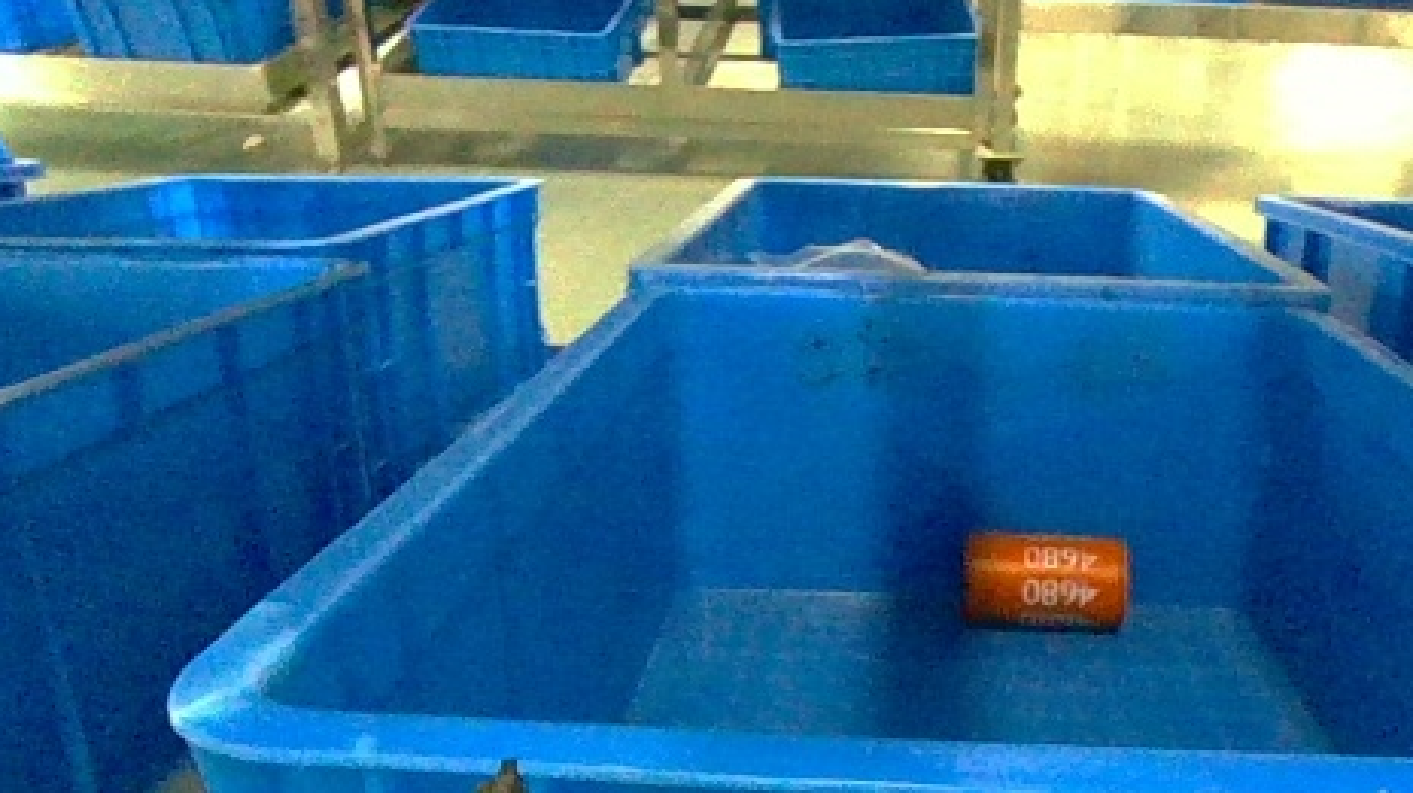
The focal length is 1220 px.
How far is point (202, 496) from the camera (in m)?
0.474
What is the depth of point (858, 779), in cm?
18.2
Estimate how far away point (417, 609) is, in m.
0.278
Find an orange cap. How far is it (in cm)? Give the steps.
Pixel: (1043, 578)
Edge pixels: (963, 579), (1127, 585)
Size in the image = sqrt((1127 - 963)^2 + (585 - 579)^2) = 164 px
Physical size: about 7.7 cm
Distance = focal length * physical size / size in the image = 1220 * 7.7 / 164 = 57.3 cm
